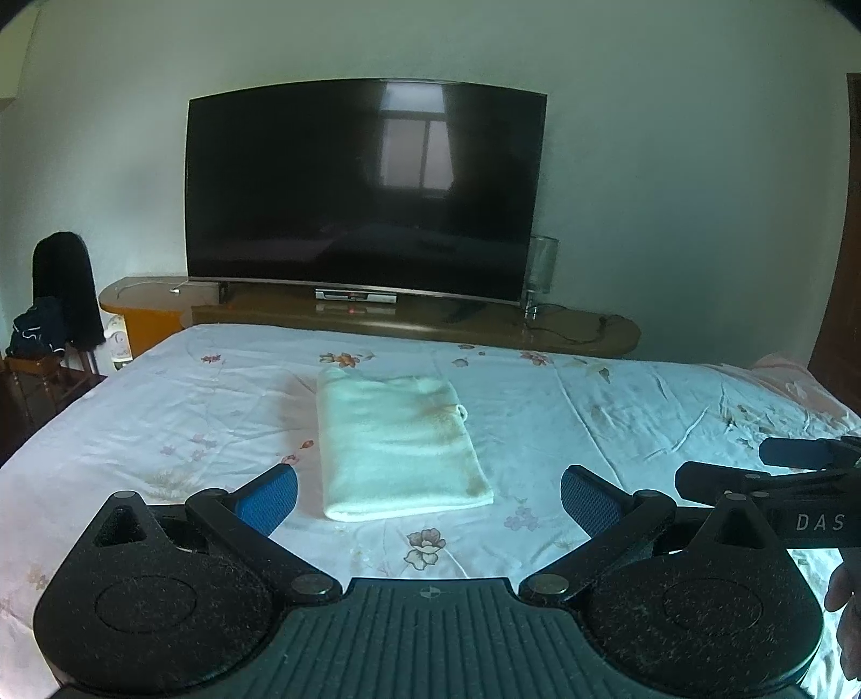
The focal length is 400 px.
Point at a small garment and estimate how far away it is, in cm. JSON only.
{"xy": [396, 445], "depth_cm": 45.9}
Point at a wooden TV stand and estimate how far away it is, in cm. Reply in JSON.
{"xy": [156, 307], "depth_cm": 117.1}
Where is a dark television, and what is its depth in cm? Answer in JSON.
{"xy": [402, 185], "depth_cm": 110.8}
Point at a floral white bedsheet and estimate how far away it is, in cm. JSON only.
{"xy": [216, 404], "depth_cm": 53.2}
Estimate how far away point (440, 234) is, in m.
1.172
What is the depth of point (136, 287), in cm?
133.4
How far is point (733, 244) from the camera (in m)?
1.269
